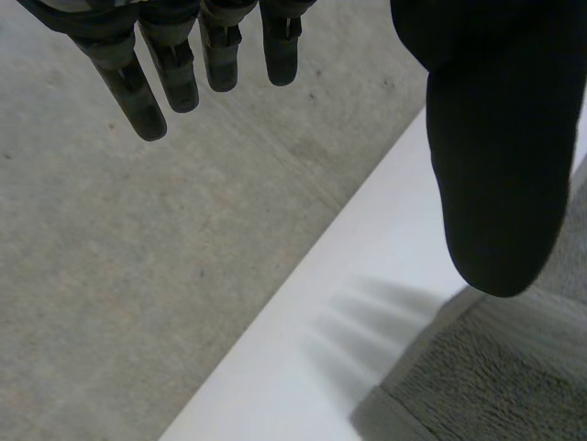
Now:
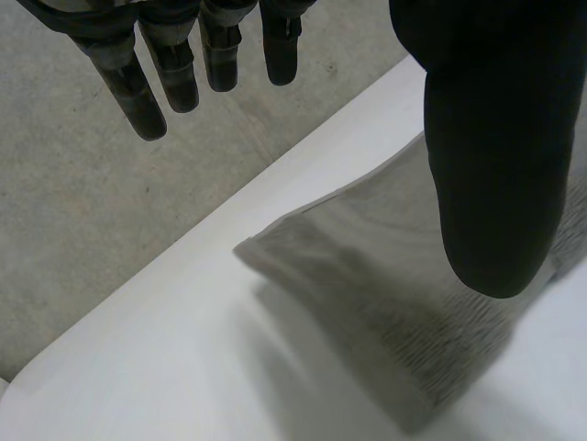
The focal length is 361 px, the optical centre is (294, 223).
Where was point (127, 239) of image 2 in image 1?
[189, 339]
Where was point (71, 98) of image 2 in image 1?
[101, 187]
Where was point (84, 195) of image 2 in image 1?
[131, 296]
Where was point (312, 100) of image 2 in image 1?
[372, 125]
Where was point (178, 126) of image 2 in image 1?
[224, 191]
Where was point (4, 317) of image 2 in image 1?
out of view
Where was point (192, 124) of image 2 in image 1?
[239, 185]
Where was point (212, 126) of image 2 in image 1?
[263, 182]
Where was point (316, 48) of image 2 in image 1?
[364, 65]
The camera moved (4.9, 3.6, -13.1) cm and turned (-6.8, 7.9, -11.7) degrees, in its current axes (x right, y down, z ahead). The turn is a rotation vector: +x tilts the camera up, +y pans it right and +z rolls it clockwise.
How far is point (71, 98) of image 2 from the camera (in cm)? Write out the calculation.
Match in image 1: (101, 187)
Lens distortion: small
With the camera's turn undone = (101, 187) rotated by (6.8, -7.9, 11.7) degrees = (43, 89)
Disparity in x = 43 - 71 = -28 px
Pixels from centre = 43 - 294 = -251 px
Depth = (focal length * move right - pixels from centre * move ahead) / disparity = (361 * 4.9 - (-251) * (-13.1)) / (-28) = (1768.9 - 3288.1) / (-28) = -1519.2 / (-28) = 54.3 cm
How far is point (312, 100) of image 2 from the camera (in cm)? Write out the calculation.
Match in image 1: (372, 125)
Lens distortion: small
With the camera's turn undone = (372, 125) rotated by (6.8, -7.9, 11.7) degrees = (346, 94)
Disparity in x = 346 - 312 = 34 px
Pixels from centre = 346 - 294 = 52 px
Depth = (focal length * move right - pixels from centre * move ahead) / disparity = (361 * 4.9 - 52 * (-13.1)) / 34 = (1768.9 - (-681.2)) / 34 = 2450.1 / 34 = 72.1 cm
